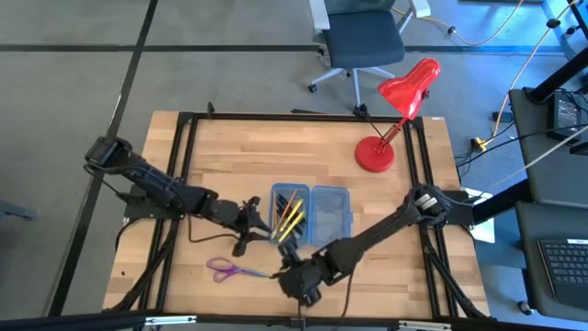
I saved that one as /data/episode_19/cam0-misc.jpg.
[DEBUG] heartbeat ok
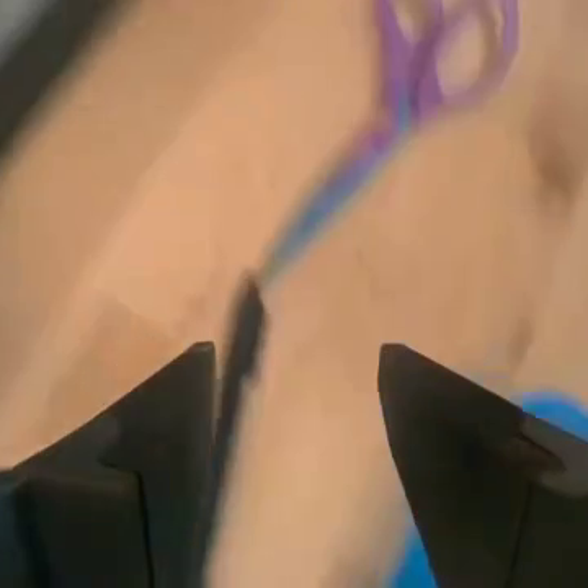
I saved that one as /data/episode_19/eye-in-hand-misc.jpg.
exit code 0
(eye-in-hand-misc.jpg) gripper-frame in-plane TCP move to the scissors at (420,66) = right 7.7 centimeters / up 6.9 centimeters
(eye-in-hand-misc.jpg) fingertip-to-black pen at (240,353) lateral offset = left 1.1 centimeters
